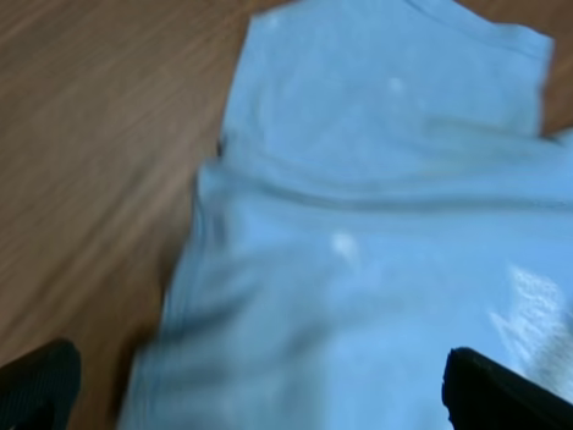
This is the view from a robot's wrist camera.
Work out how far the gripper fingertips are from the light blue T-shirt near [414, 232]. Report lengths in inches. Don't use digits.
seven inches
